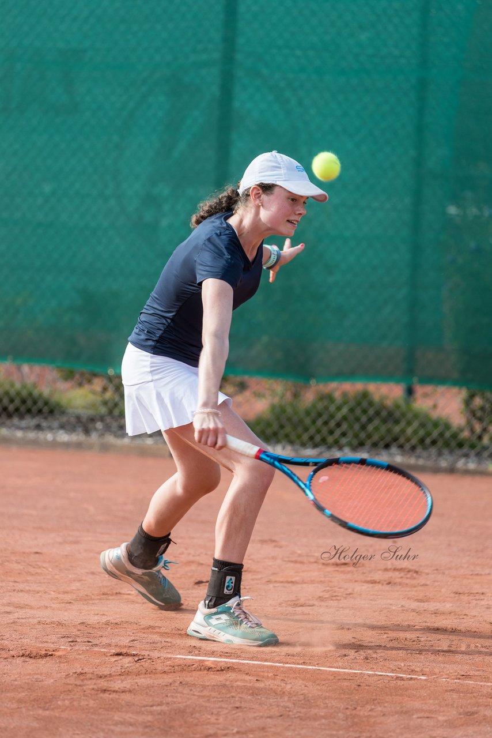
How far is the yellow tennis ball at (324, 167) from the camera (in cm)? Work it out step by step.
Edges: (326, 151), (326, 182)
True size ≈ 13.8 cm
Apparent size = 182 - 151 = 31 px
Focal length ≈ 1930 px
Distance from the camera = focal length × true size / apparent size = 1930 × 13.8 / 31 = 859.2 cm
